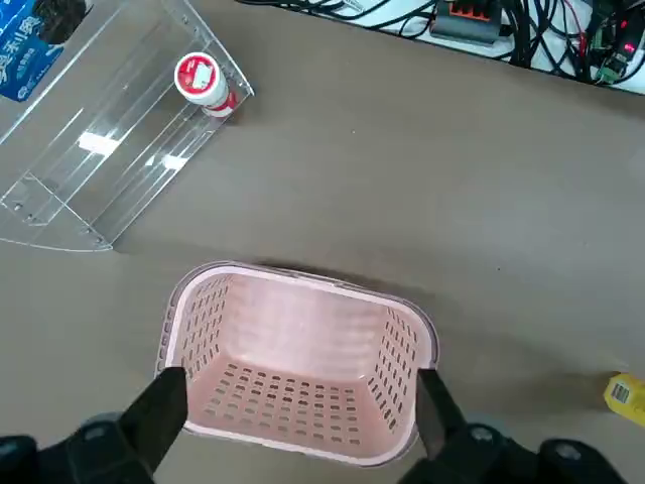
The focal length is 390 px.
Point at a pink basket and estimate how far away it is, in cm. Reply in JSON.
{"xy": [300, 362], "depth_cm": 60.0}
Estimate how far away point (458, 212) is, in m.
0.590
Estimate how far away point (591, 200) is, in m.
0.591
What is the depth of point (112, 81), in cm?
55.8
